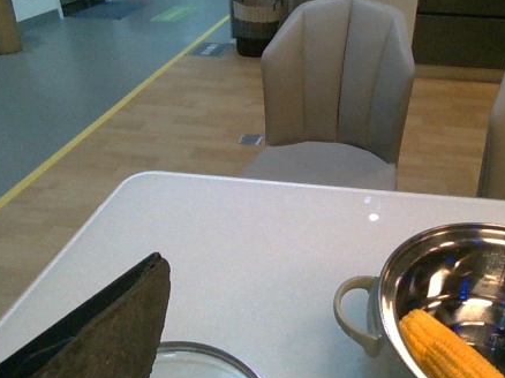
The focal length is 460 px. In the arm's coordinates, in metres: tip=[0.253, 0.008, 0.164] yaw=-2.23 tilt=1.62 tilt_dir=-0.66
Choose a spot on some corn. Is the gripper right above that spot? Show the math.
Corn: pixel (472, 376)
Going straight down, the gripper lands: below the picture
Error right in the picture ≈ 0.116 m
Error up in the picture ≈ 0.156 m
Picture right, in the arm's axes = (cos(yaw), sin(yaw)) = (cos(-2.23), sin(-2.23)) = (-0.612, -0.790)
Picture up, in the arm's axes = (-sin(yaw), cos(yaw)) = (0.790, -0.612)
Move = error right × picture right + error up × picture up = 0.116 × (-0.612, -0.790) + 0.156 × (0.790, -0.612) = (0.052, -0.187) m
Goal = tip + move = (0.253, 0.008) + (0.052, -0.187) = (0.305, -0.179) m
Distance to move = √(0.052² + (-0.187)²) = 0.194 m
Lined up (within 0.02 m)? 0.194 ≥ 0.02, so no
